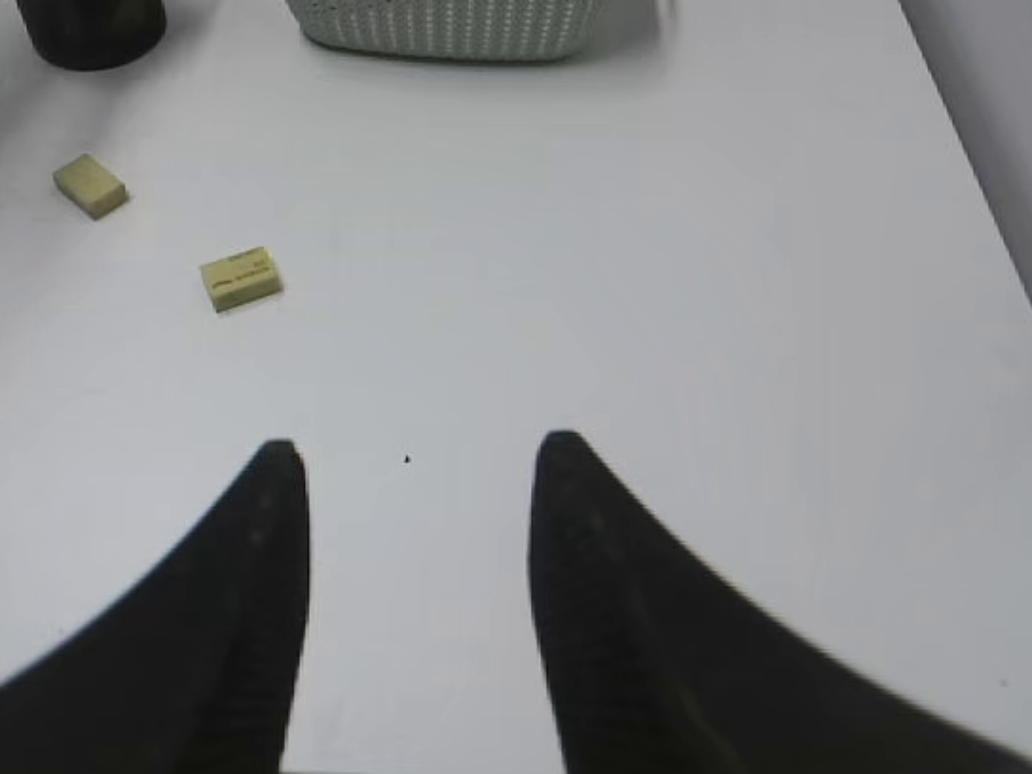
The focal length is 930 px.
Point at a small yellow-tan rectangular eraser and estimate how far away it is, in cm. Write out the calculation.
Position in the image: (241, 277)
Opposite edges: (206, 290), (275, 267)
Size in pixels = sqrt((275 - 206)**2 + (290 - 267)**2) = 73 px
Real size ~ 3.2 cm
Distance = focal length * real size / size in pixels = 930 * 3.2 / 73 = 40.8 cm
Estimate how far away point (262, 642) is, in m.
0.089
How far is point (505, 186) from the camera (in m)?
0.467
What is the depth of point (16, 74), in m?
0.518
